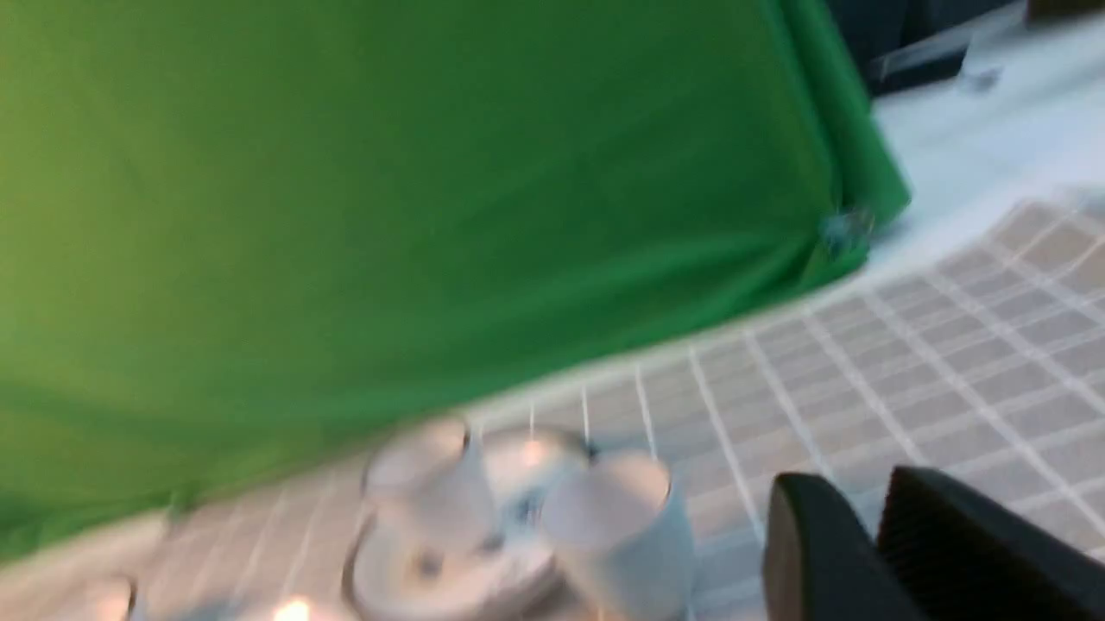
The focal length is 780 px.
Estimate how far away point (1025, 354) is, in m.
0.470
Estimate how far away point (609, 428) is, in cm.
56.2
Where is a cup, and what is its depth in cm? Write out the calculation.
Location: (615, 524)
Edges: (565, 577), (686, 514)
Size in the image = sqrt((686 - 565)^2 + (577 - 514)^2) = 136 px
Real size ≈ 6.3 cm
Distance = focal length * real size / size in the image = 780 * 6.3 / 136 = 36.1 cm
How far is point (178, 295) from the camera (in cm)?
59.0
